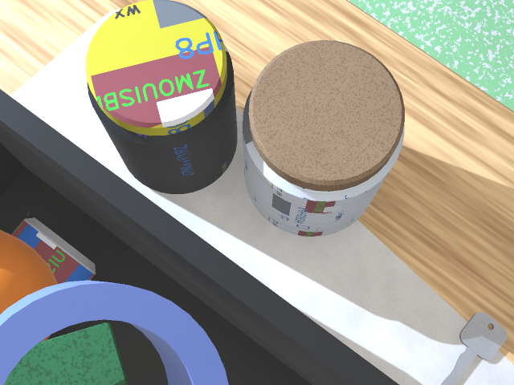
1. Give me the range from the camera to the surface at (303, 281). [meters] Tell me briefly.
Approximately 0.454 m.
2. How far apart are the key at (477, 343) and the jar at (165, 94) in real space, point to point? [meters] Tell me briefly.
approx 0.245 m
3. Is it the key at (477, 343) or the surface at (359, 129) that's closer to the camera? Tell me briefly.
The surface at (359, 129), it seems.
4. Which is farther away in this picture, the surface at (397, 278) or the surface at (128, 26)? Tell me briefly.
The surface at (397, 278), I'd say.
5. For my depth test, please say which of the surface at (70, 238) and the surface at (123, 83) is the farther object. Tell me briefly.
Probably the surface at (70, 238).
